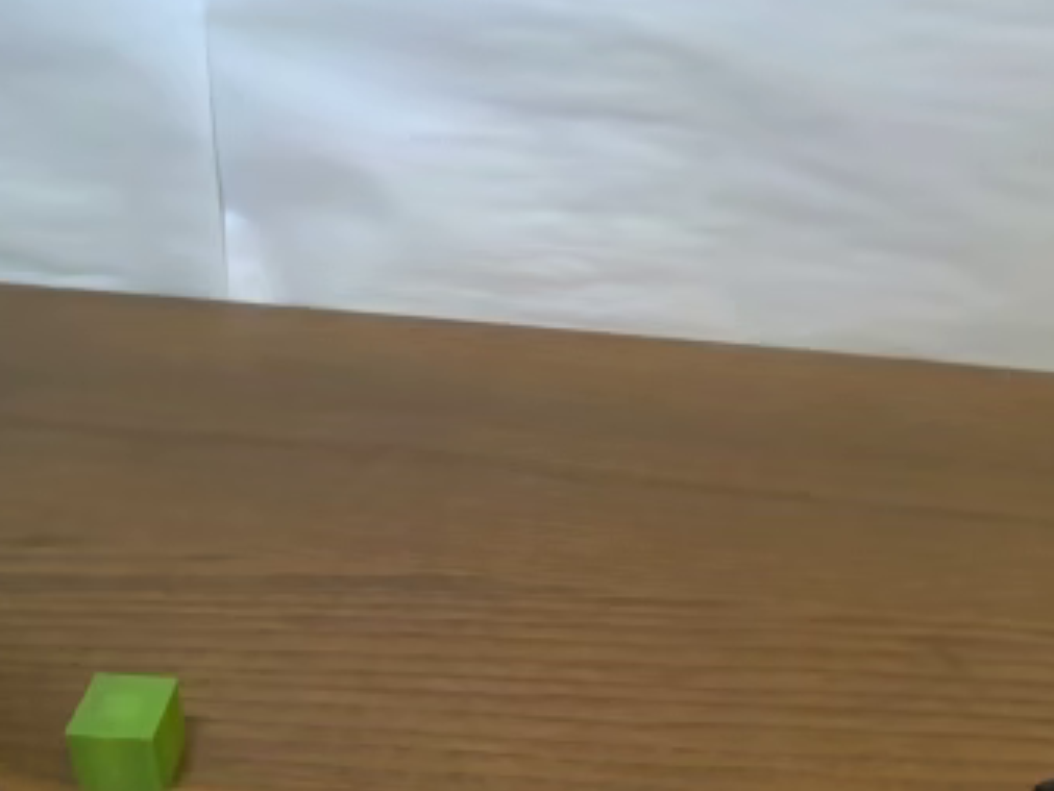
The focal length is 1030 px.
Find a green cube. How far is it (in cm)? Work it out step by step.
Pixel: (123, 733)
Edges: (67, 734), (182, 734)
Size in pixels = 182 - 67 = 115 px
Physical size: about 3.3 cm
Depth = focal length * physical size / size in pixels = 1030 * 3.3 / 115 = 29.6 cm
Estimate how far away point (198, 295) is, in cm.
64.9
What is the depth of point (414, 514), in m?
0.457
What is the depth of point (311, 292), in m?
0.639
